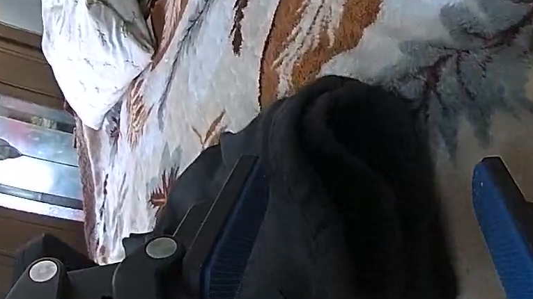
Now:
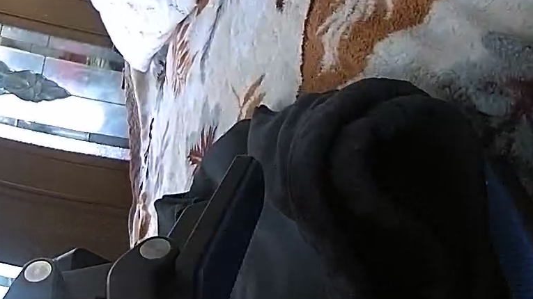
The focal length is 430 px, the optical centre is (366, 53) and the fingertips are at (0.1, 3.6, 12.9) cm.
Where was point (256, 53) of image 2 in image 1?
[215, 93]
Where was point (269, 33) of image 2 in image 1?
[227, 75]
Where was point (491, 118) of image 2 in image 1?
[412, 102]
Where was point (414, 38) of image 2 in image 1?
[352, 56]
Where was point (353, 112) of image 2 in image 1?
[317, 92]
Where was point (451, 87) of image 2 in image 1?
[381, 85]
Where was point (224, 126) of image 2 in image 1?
[187, 162]
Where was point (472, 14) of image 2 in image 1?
[392, 32]
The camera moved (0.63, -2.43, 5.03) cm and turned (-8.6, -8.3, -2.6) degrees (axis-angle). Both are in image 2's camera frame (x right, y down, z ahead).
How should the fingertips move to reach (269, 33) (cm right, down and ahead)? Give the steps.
In image 1: (227, 75)
Lens distortion: small
Corrected for the turn = (227, 75) rotated by (8.6, 8.3, 2.6) degrees = (293, 6)
Parallax in y = 6 − 33 = -27 px
Pixels from centre = 6 − 53 = -47 px
Depth = (focal length × move down − pixels from centre × move ahead) / parallax = (430 × (-2.43) − (-47) × 5.03) / (-27) = (-1044.9 − (-236.41)) / (-27) = -808.49 / (-27) = 29.9 cm
Right of the camera ≈ -6.9 cm
Down from the camera ≈ -1.4 cm
Offset = (right, down, depth) − fingertips = (-6.9, -1.4, 29.9) − (0.1, 3.6, 12.9) = (-7.0, -5.0, 17.0) cm
Between the fingers? no
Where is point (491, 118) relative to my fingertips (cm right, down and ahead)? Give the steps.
In image 1: (412, 102)
Lens distortion: small
Corrected for the turn = (412, 102) rotated by (8.6, 8.3, 2.6) degrees = (475, 41)
Parallax in y = 41 − 118 = -77 px
Pixels from centre = 41 − 53 = -12 px
Depth = (focal length × move down − pixels from centre × move ahead) / parallax = (430 × (-2.43) − (-12) × 5.03) / (-77) = (-1044.9 − (-60.36)) / (-77) = -984.54 / (-77) = 12.8 cm
Right of the camera ≈ 3.9 cm
Down from the camera ≈ 2.0 cm
Offset = (right, down, depth) − fingertips = (3.9, 2.0, 12.8) − (0.1, 3.6, 12.9) = (3.8, -1.6, -0.1) cm
Between the fingers? maybe
